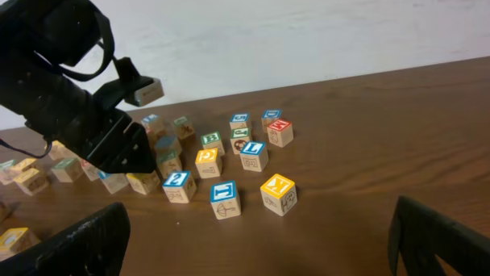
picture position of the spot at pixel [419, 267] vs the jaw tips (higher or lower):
lower
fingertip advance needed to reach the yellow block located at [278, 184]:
18cm
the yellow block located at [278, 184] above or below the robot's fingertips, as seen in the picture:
above
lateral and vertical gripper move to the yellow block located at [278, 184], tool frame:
right 3cm, down 11cm
